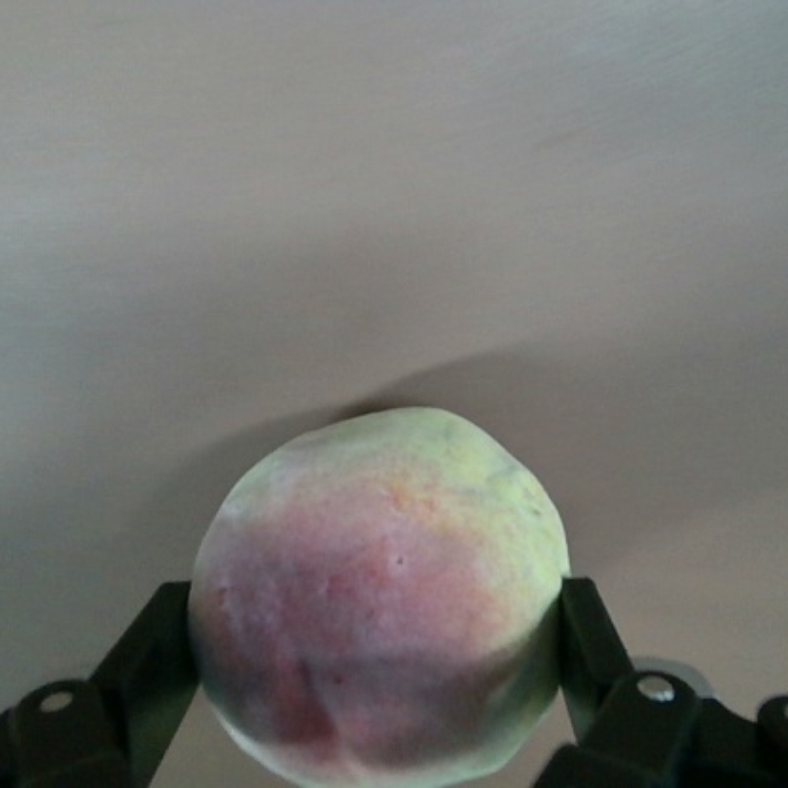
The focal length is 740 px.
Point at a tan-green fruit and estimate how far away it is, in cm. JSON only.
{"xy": [380, 568], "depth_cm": 12.8}
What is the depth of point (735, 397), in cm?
19.0
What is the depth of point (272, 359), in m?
0.183
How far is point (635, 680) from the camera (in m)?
0.111
